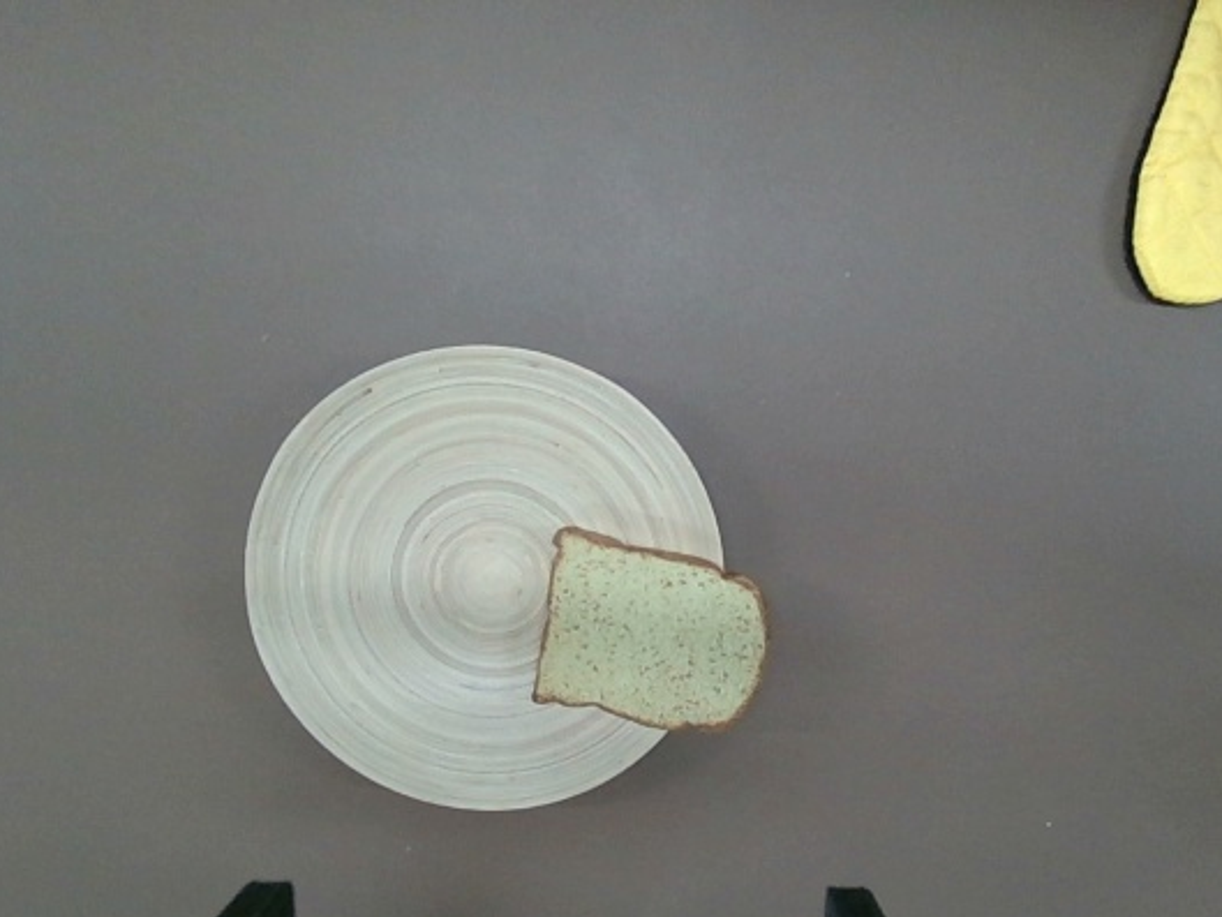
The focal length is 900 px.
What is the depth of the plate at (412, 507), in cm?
58.1
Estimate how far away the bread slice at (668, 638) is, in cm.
56.7
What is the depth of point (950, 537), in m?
0.598
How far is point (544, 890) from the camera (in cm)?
64.3
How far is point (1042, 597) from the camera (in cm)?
60.7
